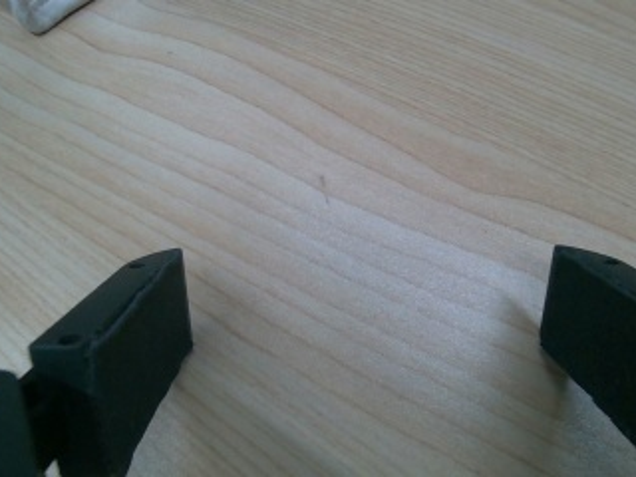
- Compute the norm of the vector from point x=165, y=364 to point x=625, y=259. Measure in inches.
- 4.4 inches
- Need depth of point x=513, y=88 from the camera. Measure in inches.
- 5.5 inches
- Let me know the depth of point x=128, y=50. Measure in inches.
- 5.9 inches
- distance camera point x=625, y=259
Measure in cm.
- 10.9 centimeters
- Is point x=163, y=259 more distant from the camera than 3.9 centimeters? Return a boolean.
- true
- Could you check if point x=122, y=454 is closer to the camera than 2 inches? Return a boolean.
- false
